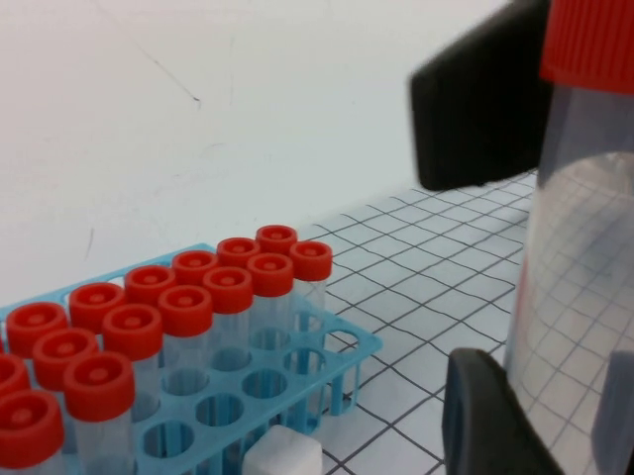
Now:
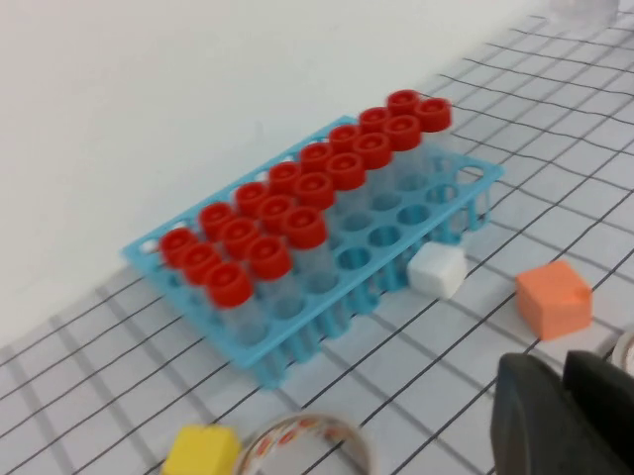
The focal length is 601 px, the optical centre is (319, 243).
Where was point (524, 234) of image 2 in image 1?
[396, 428]
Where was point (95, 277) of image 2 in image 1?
out of view
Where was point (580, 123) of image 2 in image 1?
[459, 303]
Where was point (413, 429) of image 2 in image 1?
out of view
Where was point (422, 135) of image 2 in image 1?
[293, 281]
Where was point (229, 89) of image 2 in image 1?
[61, 180]
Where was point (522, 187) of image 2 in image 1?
[396, 366]
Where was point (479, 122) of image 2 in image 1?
[353, 281]
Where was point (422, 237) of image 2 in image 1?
[270, 419]
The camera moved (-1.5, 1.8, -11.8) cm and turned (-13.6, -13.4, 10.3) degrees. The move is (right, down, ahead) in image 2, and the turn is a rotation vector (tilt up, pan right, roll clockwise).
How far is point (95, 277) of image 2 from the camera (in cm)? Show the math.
In image 1: out of view, so can't triangulate
Estimated depth: about 60.5 cm
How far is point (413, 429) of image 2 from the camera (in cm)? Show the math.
In image 1: out of view, so can't triangulate
Estimated depth: about 39.6 cm
